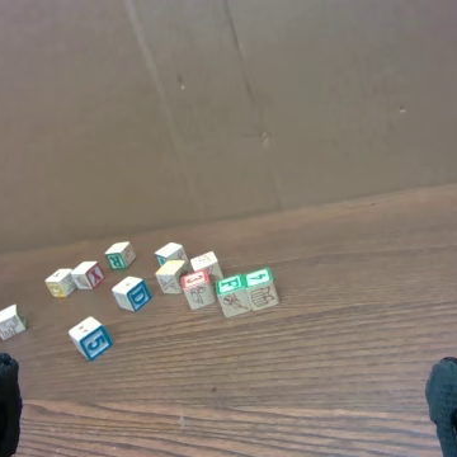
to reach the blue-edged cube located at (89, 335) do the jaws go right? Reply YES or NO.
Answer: NO
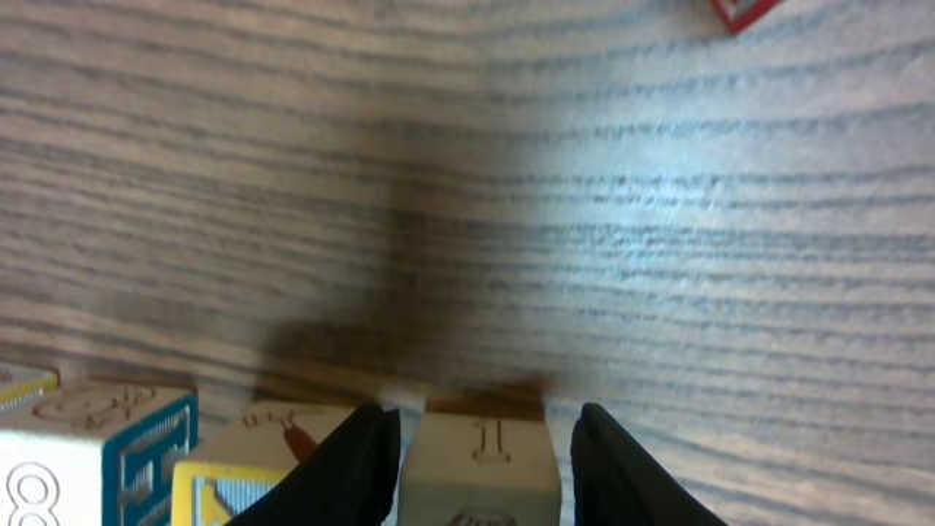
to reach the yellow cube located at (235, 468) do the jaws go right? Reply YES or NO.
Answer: NO
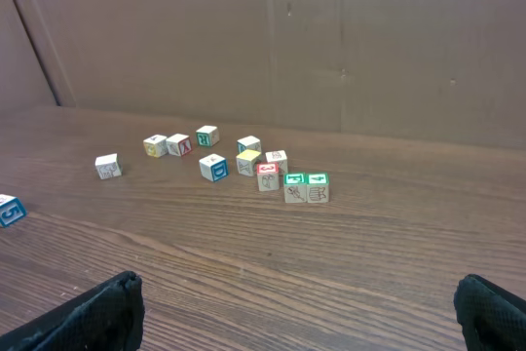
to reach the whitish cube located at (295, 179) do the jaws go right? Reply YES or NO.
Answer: NO
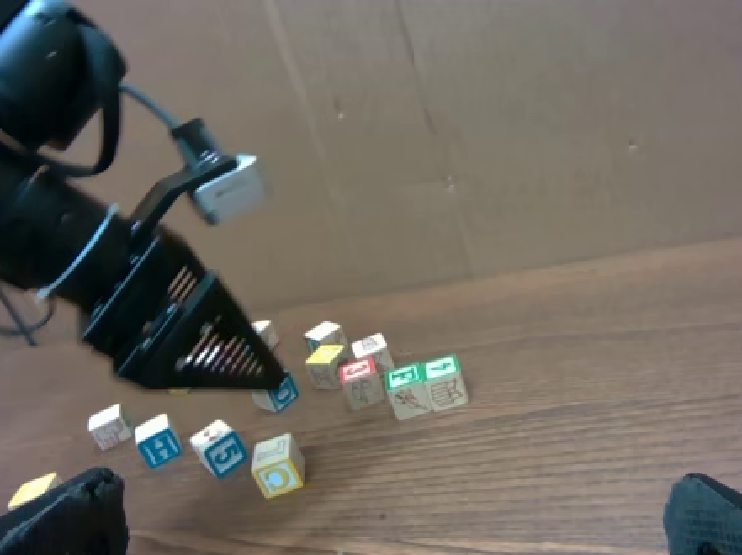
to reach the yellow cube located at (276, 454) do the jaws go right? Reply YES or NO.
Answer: NO
